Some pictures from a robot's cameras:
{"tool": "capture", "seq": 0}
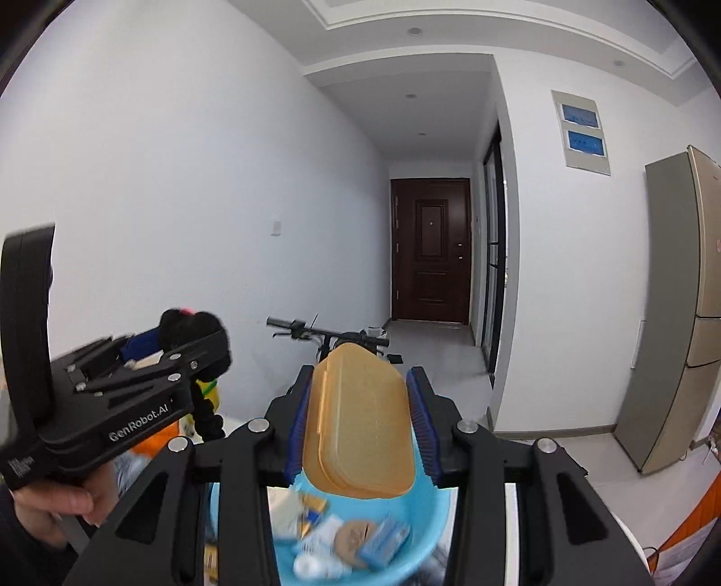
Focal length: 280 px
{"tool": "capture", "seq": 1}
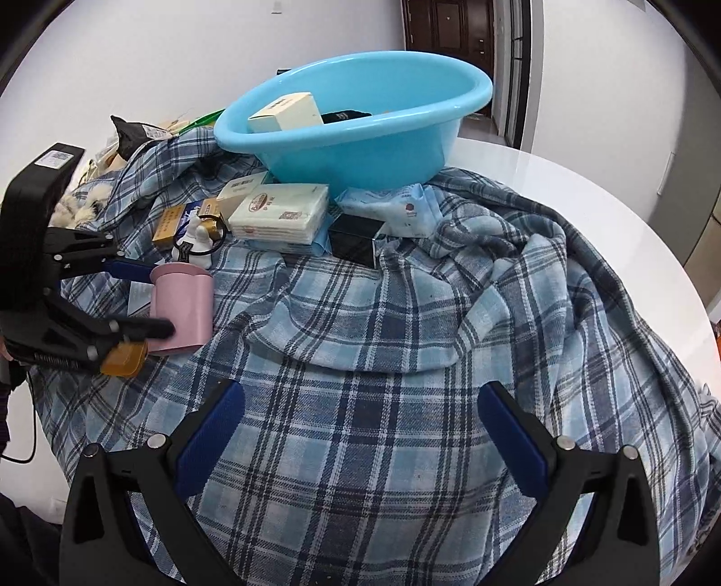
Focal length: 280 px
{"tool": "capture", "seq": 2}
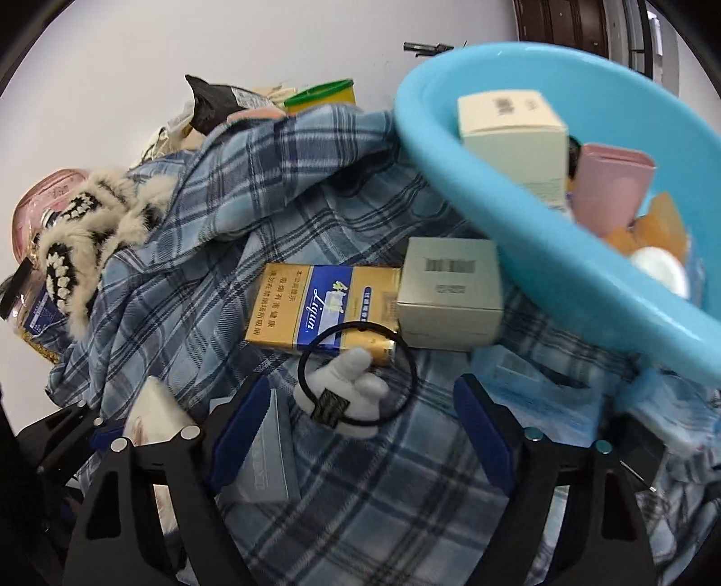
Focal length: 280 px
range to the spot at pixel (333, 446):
5 inches.
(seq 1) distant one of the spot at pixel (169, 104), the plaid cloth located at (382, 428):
The spot at pixel (169, 104).
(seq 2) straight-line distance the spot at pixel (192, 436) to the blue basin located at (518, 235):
4 inches.
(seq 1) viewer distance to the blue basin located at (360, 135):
6 inches.
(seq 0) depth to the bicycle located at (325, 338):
42 inches.
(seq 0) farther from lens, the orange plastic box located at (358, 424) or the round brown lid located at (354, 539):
The round brown lid.
